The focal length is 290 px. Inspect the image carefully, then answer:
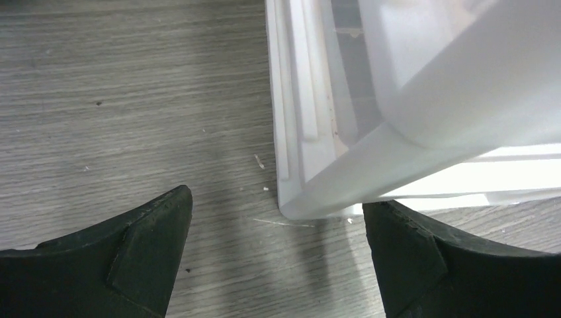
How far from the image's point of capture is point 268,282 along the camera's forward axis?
160mm

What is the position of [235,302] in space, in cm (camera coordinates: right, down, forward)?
(-2.4, 7.7, 15.5)

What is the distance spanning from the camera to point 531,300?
0.173 feet

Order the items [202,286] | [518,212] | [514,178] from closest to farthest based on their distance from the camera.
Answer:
[514,178], [202,286], [518,212]

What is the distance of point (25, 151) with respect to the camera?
0.537ft

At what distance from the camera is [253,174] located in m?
0.18

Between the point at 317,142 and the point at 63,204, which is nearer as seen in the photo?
the point at 317,142

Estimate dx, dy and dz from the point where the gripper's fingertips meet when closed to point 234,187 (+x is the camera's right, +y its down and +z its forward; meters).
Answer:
(-0.025, -0.002, 0.024)

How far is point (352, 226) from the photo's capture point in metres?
0.18

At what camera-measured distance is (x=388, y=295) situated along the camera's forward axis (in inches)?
4.44

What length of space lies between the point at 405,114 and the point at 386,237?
0.07 metres

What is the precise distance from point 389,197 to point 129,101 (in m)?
0.16

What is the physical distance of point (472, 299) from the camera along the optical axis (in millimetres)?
65

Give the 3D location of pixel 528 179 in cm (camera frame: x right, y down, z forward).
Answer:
(8.4, 0.6, 9.6)

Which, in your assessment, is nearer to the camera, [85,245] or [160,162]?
[85,245]

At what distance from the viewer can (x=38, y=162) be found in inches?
6.41

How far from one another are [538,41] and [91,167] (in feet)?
0.64

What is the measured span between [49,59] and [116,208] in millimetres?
109

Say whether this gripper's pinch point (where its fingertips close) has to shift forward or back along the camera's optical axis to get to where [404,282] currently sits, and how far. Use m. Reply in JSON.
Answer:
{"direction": "back", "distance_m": 0.050}

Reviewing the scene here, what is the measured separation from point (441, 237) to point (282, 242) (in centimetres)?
10.0

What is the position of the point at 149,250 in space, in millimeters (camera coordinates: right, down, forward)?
(-46, 32, 101)

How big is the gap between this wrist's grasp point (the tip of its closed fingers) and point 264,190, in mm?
27

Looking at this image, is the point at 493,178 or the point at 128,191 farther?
the point at 128,191

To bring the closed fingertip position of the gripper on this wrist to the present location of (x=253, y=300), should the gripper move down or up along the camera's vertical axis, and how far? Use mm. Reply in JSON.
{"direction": "down", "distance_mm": 59}

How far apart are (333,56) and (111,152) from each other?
0.14 m

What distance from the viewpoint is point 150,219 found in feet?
0.33

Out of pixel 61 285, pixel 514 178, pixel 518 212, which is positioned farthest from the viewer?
pixel 518 212
